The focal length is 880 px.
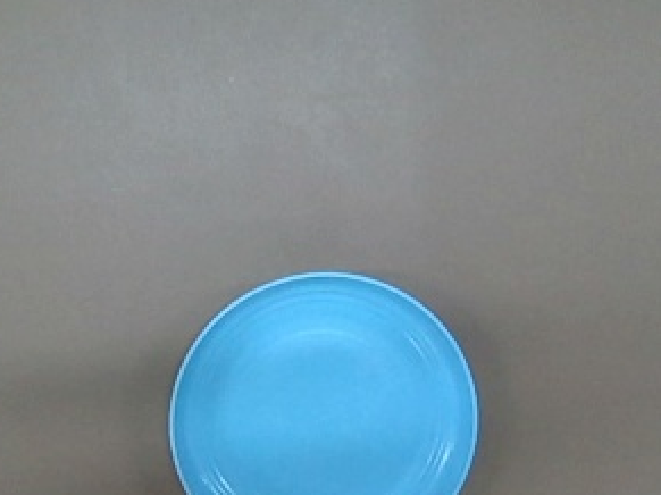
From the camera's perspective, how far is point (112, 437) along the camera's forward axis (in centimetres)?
56.5

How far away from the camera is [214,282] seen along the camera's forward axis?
0.568m

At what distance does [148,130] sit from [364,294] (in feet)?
0.560

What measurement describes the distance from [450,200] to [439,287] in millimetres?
56

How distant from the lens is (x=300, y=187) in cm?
57.0

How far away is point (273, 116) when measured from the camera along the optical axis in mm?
567

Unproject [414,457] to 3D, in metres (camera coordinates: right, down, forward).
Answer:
(0.055, 0.139, 0.576)

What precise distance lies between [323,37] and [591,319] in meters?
0.251

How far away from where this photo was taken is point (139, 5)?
21.89 inches

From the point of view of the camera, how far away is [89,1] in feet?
1.814

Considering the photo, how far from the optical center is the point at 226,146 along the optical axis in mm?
565

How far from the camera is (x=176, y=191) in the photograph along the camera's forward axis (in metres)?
0.563

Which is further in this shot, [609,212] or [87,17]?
[609,212]

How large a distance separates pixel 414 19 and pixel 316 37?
2.43 inches

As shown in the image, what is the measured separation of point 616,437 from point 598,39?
259mm

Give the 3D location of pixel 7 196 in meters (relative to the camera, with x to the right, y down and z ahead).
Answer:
(-0.205, -0.032, 0.553)

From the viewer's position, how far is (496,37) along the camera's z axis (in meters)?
0.578

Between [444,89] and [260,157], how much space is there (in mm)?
123

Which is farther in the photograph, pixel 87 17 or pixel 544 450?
pixel 544 450

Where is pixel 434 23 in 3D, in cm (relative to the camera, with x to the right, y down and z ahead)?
(6.4, -13.7, 57.4)
